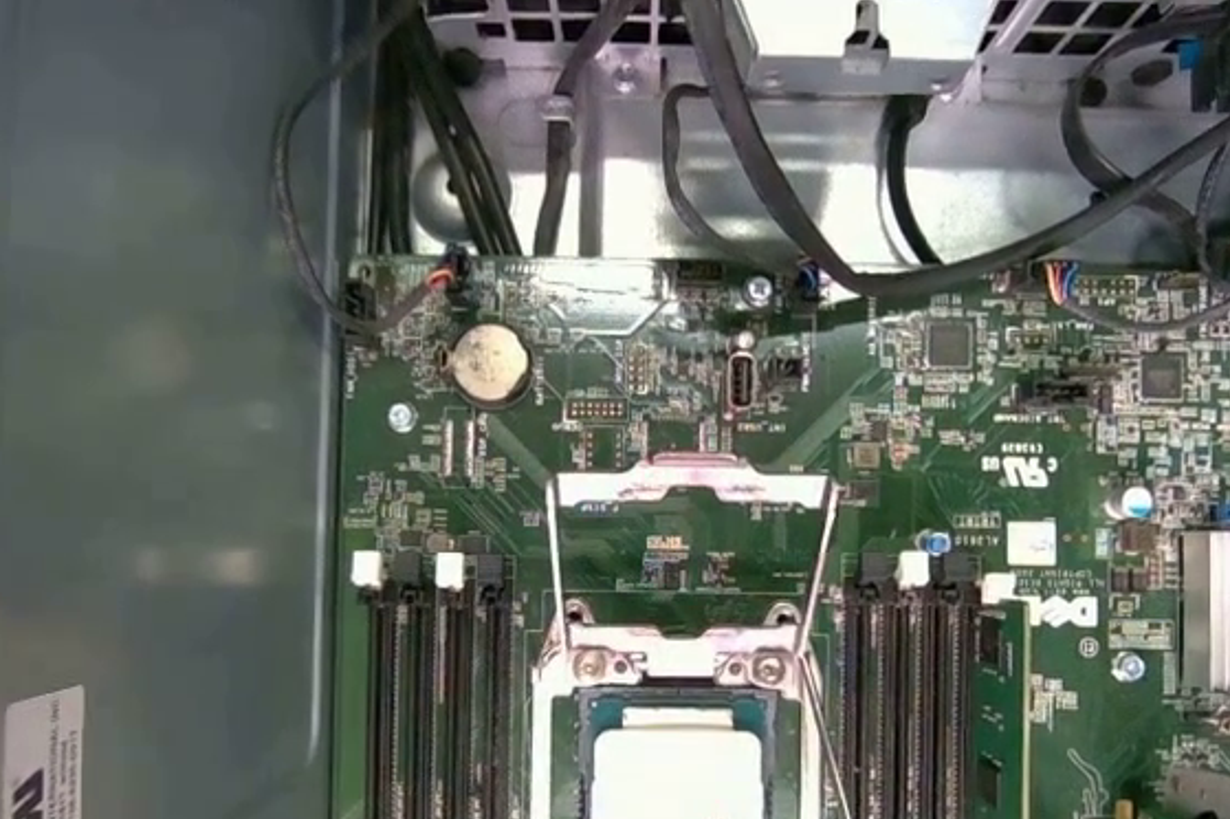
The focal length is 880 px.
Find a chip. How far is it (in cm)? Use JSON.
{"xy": [949, 335], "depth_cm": 23.6}
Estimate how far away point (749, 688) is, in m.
0.228
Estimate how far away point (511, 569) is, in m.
0.232
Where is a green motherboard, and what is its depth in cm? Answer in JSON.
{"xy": [667, 507], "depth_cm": 23.1}
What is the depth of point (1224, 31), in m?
0.184
